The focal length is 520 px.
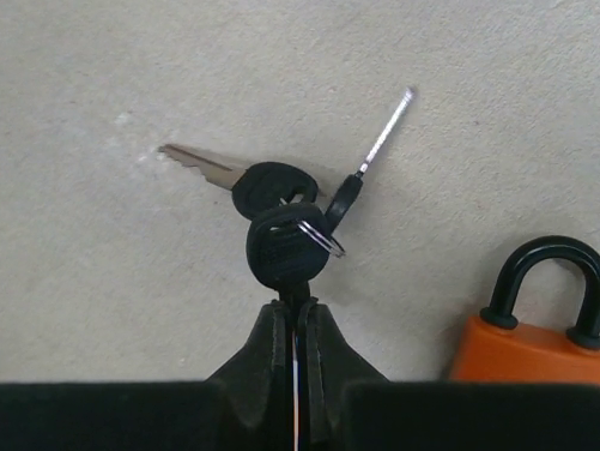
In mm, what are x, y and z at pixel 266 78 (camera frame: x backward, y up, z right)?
(-158, 45, -10)

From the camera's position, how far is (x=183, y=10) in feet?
0.51

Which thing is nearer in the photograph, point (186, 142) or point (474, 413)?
point (474, 413)

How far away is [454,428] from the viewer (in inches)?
1.26

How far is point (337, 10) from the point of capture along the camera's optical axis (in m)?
0.15

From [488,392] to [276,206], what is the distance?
10.8cm

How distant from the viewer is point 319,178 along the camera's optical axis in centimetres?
16.4

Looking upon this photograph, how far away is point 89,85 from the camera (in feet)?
0.55

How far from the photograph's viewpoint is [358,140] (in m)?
0.16

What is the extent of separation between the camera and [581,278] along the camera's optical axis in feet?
0.52

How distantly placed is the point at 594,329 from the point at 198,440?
15.2cm

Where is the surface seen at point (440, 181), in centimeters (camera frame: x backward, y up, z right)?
(-15.9, 1.3, 4.3)

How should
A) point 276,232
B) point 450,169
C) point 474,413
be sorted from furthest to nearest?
point 450,169 → point 276,232 → point 474,413

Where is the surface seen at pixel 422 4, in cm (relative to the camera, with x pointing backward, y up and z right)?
(-14.5, 6.3, 3.5)

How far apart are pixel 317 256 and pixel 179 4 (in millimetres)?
88

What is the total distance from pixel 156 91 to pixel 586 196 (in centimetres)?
13.6

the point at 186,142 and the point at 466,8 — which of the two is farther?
the point at 186,142

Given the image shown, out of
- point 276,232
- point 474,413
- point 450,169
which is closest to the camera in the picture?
point 474,413

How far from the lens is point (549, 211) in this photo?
0.16 meters

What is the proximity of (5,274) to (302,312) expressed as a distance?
12.9cm

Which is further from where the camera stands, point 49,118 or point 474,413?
point 49,118

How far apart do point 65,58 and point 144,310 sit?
0.09 m

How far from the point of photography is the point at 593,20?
0.458 feet
